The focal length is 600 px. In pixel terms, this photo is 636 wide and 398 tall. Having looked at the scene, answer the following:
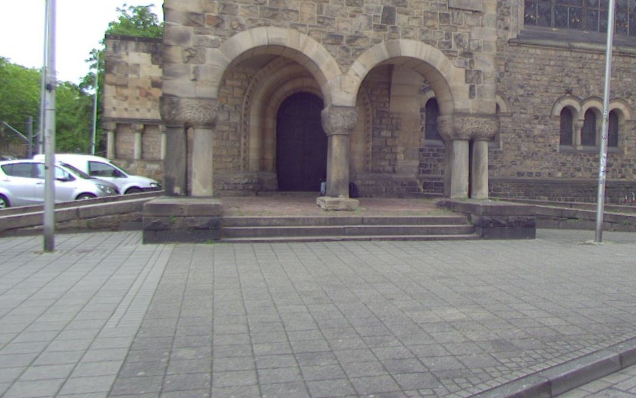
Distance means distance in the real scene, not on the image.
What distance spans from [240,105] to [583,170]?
1260 centimetres

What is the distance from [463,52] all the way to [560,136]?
1011 centimetres

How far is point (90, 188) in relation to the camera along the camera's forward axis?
1917 centimetres

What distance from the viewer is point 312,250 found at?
377 inches

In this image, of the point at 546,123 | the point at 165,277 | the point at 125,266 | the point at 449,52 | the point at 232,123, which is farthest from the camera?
the point at 546,123

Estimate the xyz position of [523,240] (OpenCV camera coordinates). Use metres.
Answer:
(3.85, 0.76, 10.86)

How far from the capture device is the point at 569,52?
20815mm

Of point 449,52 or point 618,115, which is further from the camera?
point 618,115

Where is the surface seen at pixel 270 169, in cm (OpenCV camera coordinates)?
(-137, -85, 1801)

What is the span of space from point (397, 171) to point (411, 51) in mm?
6084

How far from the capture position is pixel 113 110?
26.8 m

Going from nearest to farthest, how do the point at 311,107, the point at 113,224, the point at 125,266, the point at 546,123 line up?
the point at 125,266 → the point at 113,224 → the point at 311,107 → the point at 546,123

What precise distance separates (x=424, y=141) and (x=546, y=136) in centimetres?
470

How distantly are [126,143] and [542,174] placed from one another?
17.6 meters

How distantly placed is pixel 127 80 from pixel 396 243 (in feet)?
64.7

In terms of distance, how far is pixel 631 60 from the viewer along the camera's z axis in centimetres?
2126

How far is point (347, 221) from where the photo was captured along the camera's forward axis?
446 inches

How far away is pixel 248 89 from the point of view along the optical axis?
17.4 metres

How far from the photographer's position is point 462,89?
12.7 meters

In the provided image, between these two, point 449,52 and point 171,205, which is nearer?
point 171,205

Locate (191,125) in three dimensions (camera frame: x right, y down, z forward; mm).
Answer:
(-2433, -1394, 12181)

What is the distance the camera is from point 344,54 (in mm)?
12336

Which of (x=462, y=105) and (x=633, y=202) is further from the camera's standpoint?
(x=633, y=202)
